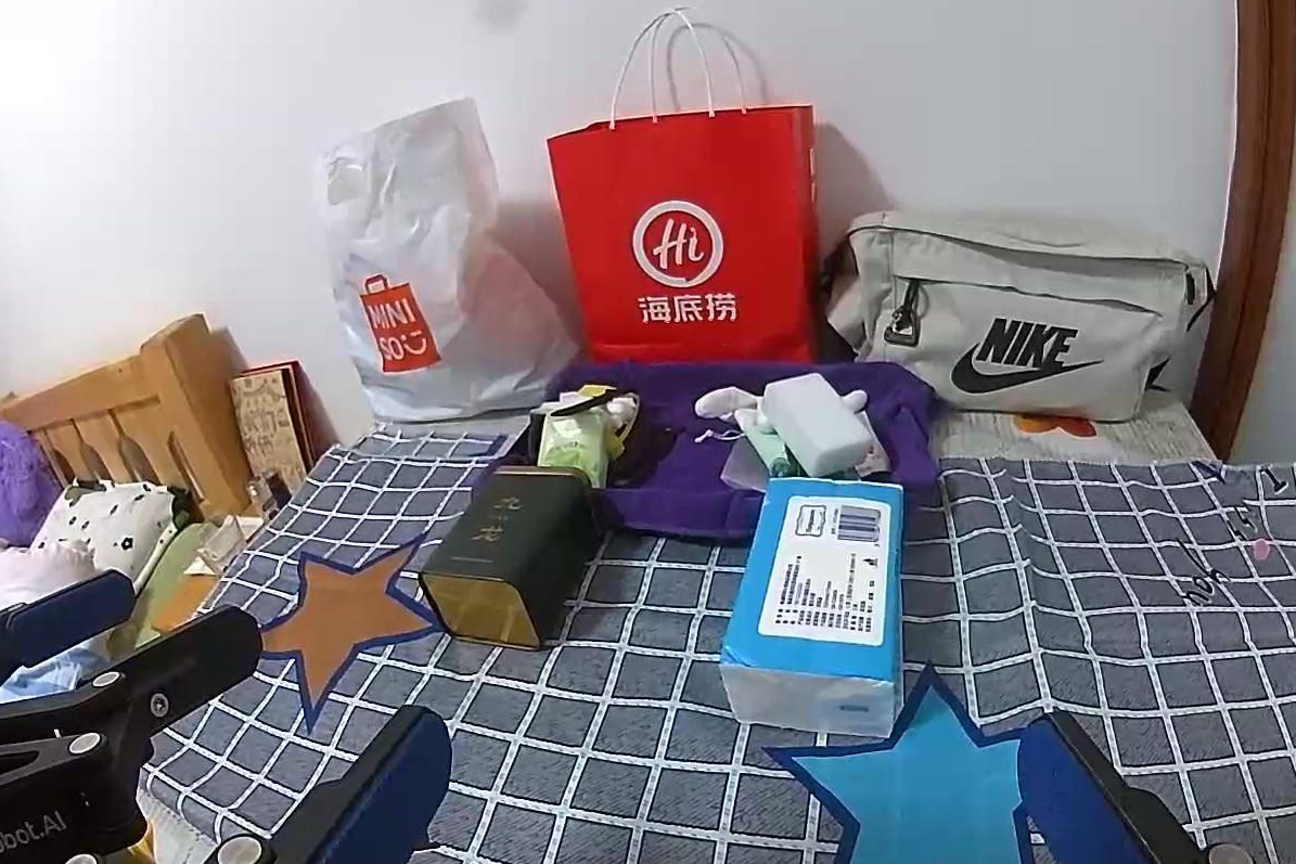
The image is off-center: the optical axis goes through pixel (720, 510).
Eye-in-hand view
1. From the gripper camera's point of view, where exactly is the blue tissue pack? Please answer with x, y, z in m using the axes x right, y down, z forward.
[0.041, 0.054, 0.338]
2. Roughly where is the blue star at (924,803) relative to the camera, in m? Use x right, y down, z forward for the axes and give x, y, z.
[0.095, 0.142, 0.306]
